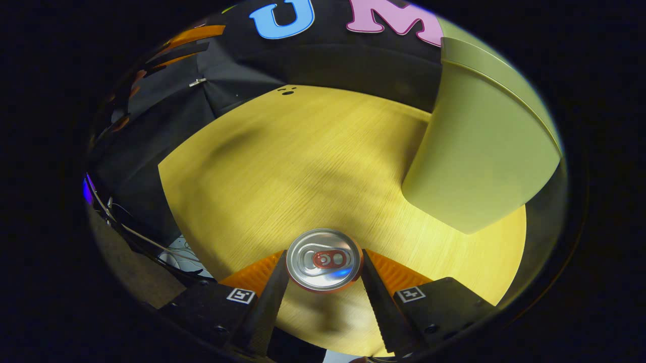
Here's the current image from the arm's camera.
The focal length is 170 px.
Is it more than 2in from the camera to the can at [324, 259]? (yes/no)
Answer:
yes
Which is closer to where the photo was taken from, the spot at pixel [335, 306] or the spot at pixel [238, 161]?
Answer:
the spot at pixel [335, 306]
Measure how far the spot at pixel [335, 306] and the can at [324, 259] are from each other. Answer in inches.
Answer:
4.1in
How far off is the spot at pixel [303, 75] from the spot at pixel [420, 231]? Answer in inches.
Answer:
30.4in
Guess how far the spot at pixel [303, 75] is from the lens. Answer in inches.
Answer:
22.0in
I need to know which of the spot at pixel [418, 165] and the spot at pixel [418, 120] is farther from the camera.
Answer:
the spot at pixel [418, 120]
Give the 3D distance separating the spot at pixel [418, 165] and the spot at pixel [422, 243]. Answer in inches.
Answer:
5.1in
camera to the spot at pixel [422, 243] distance pls
Answer in inches.
Answer:
7.6in
